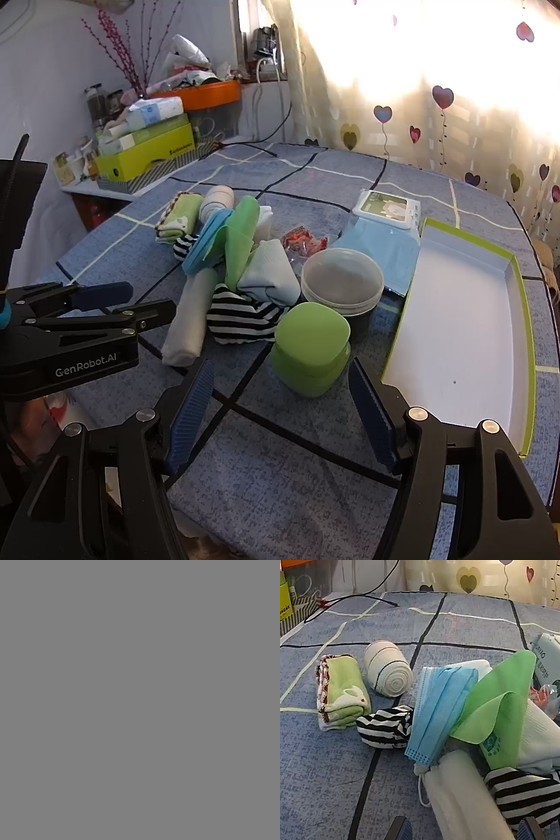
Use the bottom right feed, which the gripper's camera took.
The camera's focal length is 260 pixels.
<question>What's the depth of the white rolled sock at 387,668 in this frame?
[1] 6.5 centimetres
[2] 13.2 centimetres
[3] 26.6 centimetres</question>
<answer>3</answer>
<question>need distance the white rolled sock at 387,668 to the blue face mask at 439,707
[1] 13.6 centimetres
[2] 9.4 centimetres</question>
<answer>2</answer>
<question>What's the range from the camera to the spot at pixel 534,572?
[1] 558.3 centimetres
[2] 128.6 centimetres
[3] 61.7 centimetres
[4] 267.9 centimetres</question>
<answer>3</answer>
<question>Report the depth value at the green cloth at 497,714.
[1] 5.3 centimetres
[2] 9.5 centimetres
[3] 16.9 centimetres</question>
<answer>3</answer>
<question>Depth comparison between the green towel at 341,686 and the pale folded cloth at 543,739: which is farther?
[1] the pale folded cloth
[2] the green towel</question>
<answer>2</answer>
